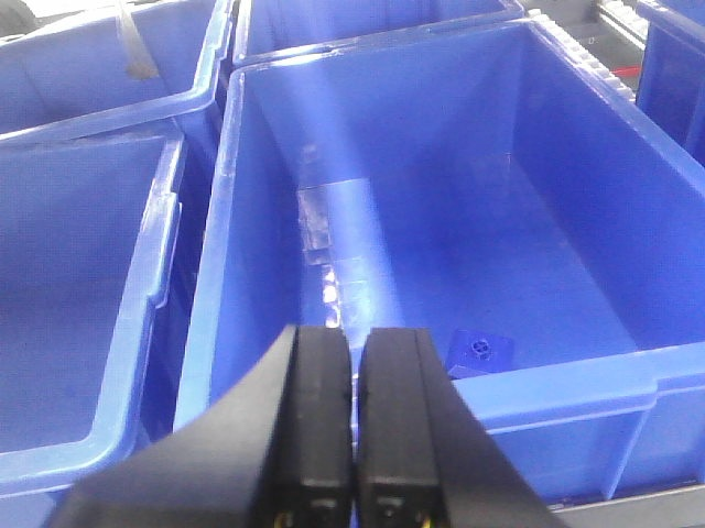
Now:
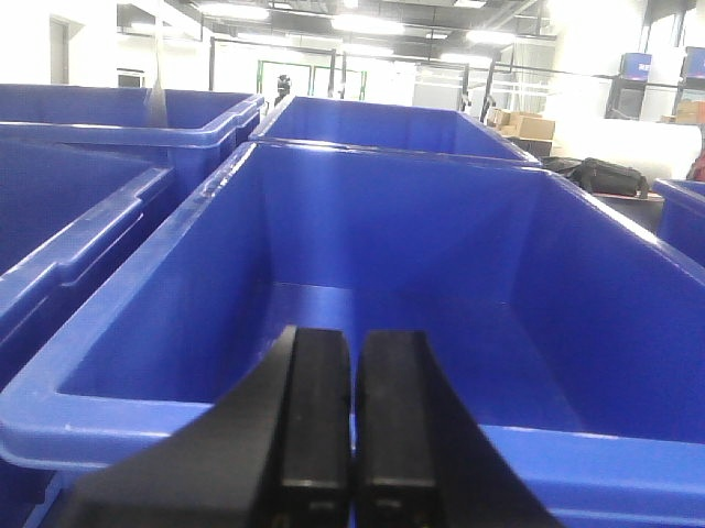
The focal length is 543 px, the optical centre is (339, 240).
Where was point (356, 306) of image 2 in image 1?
[375, 194]
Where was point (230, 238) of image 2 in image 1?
[255, 189]
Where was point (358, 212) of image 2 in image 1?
[356, 109]
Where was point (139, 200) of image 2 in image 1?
[174, 194]
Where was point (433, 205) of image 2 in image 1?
[425, 83]
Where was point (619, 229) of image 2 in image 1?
[598, 96]
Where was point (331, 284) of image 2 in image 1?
[348, 177]
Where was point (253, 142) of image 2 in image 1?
[240, 71]
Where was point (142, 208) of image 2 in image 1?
[178, 197]
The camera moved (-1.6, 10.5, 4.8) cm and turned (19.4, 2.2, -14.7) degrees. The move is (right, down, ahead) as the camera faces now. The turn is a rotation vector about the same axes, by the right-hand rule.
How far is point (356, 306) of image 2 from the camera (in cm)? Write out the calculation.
Same point in image 1: (375, 194)
Lens distortion: small
With the camera's turn undone = (375, 194) rotated by (-19.4, -2.2, 14.7) degrees = (342, 387)
Parallax in y = 387 − 306 = 81 px
Pixels from centre = 387 − 240 = 147 px
Depth = (focal length × move down − pixels from centre × move ahead) / parallax = (543 × 10.5 − 147 × 4.8) / 81 = (5701.5 − 705.6) / 81 = 4995.9 / 81 = 61.7 cm
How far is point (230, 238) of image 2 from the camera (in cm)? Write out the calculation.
Same point in image 1: (255, 189)
Lens distortion: small
With the camera's turn undone = (255, 189) rotated by (-19.4, -2.2, 14.7) degrees = (224, 351)
Parallax in y = 351 − 238 = 113 px
Pixels from centre = 351 − 240 = 111 px
Depth = (focal length × move down − pixels from centre × move ahead) / parallax = (543 × 10.5 − 111 × 4.8) / 113 = (5701.5 − 532.8) / 113 = 5168.7 / 113 = 45.7 cm
